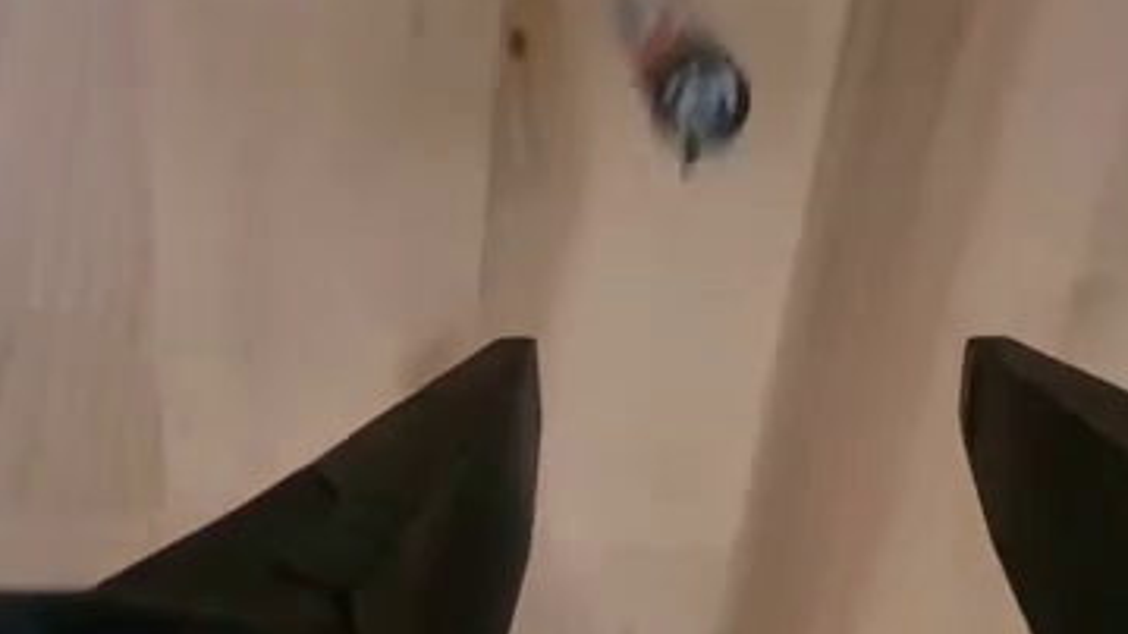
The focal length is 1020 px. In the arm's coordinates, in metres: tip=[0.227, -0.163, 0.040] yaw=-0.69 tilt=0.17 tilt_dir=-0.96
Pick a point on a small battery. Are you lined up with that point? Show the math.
Small battery: pixel (689, 73)
Where the gripper would land: (674, 219)
Gap right in the image ≈ 0.002 m
Gap up in the image ≈ 0.023 m
Image right, in the arm's axes = (cos(yaw), sin(yaw)) = (cos(-0.69), sin(-0.69)) = (0.771, -0.637)
Image up, in the arm's axes = (-sin(yaw), cos(yaw)) = (0.637, 0.771)
Move = gap right * image right + gap up * image up = 0.002 * (0.771, -0.637) + 0.023 * (0.637, 0.771) = (0.016, 0.016) m
Goal = tip + move = (0.227, -0.163) + (0.016, 0.016) = (0.243, -0.147) m
Distance to move = sqrt(0.016^2 + 0.016^2) = 0.023 m
Lined up (within 0.02 m)? 0.023 >= 0.02, so no
